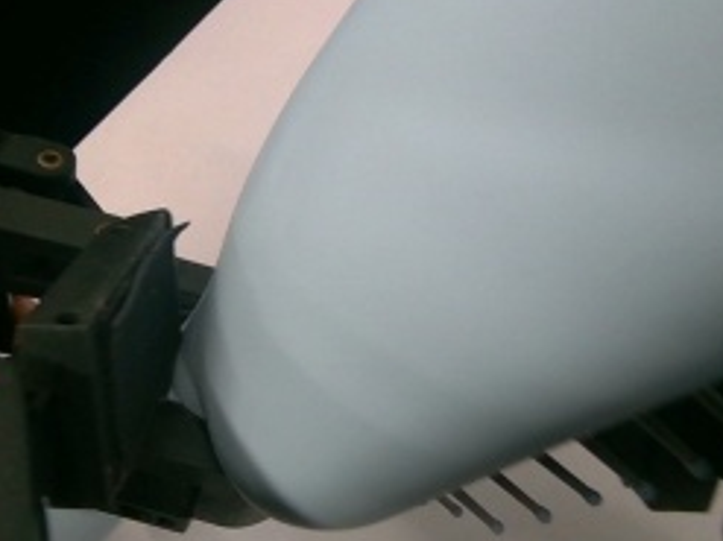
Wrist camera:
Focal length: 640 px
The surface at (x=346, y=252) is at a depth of 6.3 centimeters.
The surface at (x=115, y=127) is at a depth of 40.2 centimeters.
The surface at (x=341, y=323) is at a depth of 6.6 centimeters.
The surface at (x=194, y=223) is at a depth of 28.7 centimeters.
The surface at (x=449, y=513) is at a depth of 15.6 centimeters.
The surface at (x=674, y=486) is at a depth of 7.7 centimeters.
